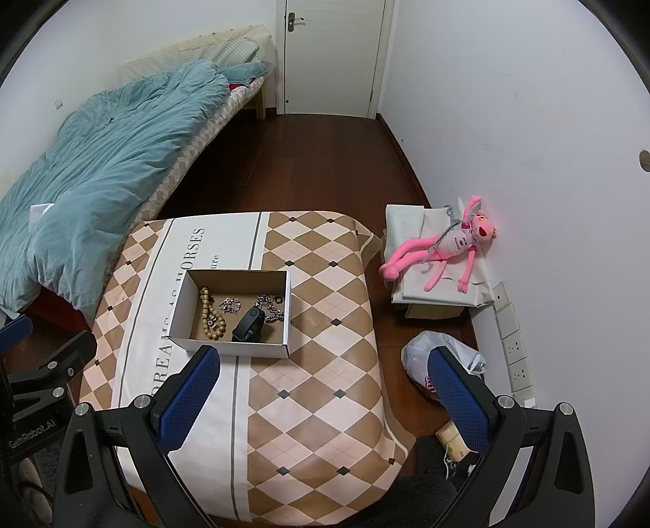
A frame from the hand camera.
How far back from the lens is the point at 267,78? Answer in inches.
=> 57.4
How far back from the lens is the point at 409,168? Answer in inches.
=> 54.4
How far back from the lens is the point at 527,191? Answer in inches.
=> 19.3
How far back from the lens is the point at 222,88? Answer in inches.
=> 37.2
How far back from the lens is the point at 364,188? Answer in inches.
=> 52.3
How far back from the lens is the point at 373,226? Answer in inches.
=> 46.0
